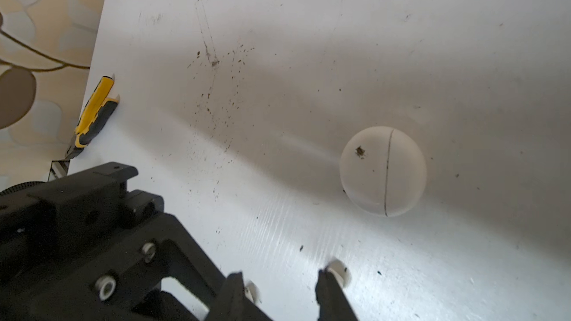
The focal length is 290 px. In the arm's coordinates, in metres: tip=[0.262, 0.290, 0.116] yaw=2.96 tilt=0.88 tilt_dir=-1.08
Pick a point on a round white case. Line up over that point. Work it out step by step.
Round white case: pixel (381, 176)
Going straight down, the gripper lands at: (383, 237)
Error right in the image: about 0.009 m
Error up in the image: about 0.034 m
Image right, in the arm's axes = (cos(yaw), sin(yaw)) = (cos(2.96), sin(2.96)) = (-0.984, 0.181)
Image up, in the arm's axes = (-sin(yaw), cos(yaw)) = (-0.181, -0.984)
Move = error right * image right + error up * image up = 0.009 * (-0.984, 0.181) + 0.034 * (-0.181, -0.984) = (-0.015, -0.032) m
New position = tip + move = (0.262, 0.290) + (-0.015, -0.032) = (0.247, 0.258) m
Distance to move = sqrt((-0.015)^2 + (-0.032)^2) = 0.035 m
Already lined up (within 0.02 m)? 0.035 >= 0.02, so no
